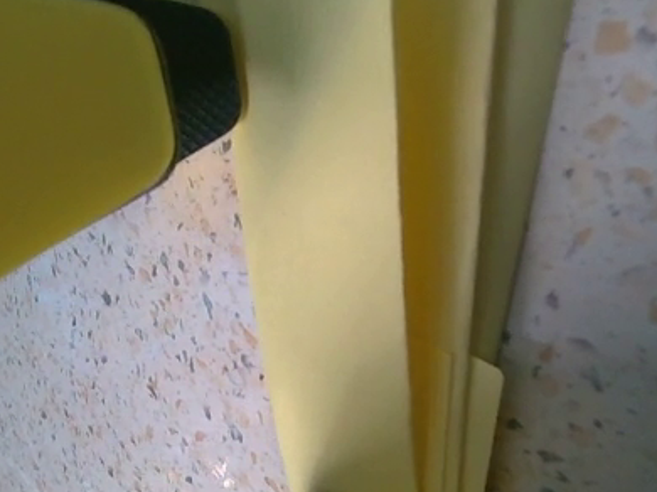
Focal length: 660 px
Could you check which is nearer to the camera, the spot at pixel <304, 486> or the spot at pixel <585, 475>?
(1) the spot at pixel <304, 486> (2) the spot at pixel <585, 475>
(2)
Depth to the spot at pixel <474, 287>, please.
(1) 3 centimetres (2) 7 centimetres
(2)
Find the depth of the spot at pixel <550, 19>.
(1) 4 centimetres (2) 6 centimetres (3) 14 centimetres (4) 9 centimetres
(2)
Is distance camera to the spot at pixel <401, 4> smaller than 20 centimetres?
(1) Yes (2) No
(1)
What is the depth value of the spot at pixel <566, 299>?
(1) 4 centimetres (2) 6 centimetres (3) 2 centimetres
(2)
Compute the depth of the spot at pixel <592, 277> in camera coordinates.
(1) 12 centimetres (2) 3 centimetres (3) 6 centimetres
(3)
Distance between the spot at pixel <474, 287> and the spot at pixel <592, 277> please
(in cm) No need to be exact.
1 centimetre
